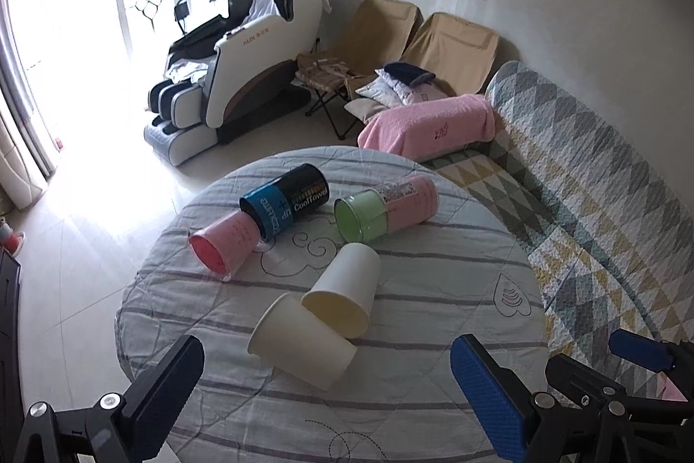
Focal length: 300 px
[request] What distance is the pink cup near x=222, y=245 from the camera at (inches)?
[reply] 12.5 inches
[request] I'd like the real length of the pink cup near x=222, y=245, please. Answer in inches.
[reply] 3.2 inches
